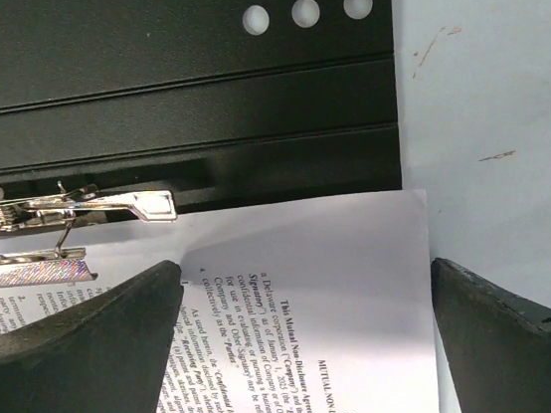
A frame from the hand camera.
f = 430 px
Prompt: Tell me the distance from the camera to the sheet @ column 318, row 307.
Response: It's 15.6 cm away.

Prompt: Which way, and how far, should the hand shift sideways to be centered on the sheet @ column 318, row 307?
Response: Close to 0.5 cm to the right.

